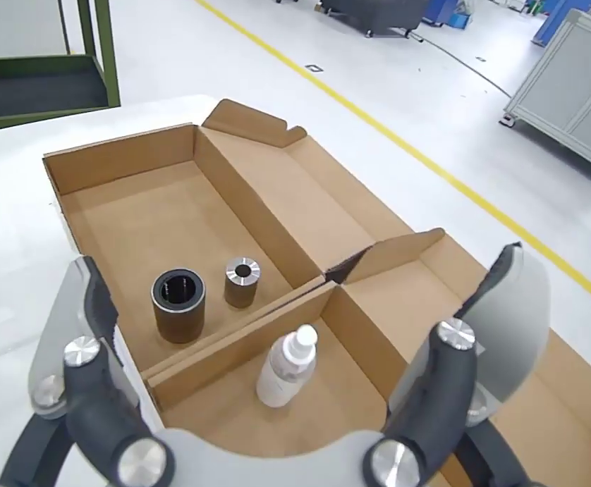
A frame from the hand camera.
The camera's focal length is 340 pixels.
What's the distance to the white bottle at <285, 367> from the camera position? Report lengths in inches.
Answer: 10.6 in
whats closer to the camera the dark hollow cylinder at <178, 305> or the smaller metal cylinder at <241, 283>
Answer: The dark hollow cylinder
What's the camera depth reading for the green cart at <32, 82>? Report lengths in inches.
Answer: 35.8 in
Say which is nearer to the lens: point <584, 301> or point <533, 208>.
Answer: Point <584, 301>
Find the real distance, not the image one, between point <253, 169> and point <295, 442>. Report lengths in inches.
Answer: 13.6 in
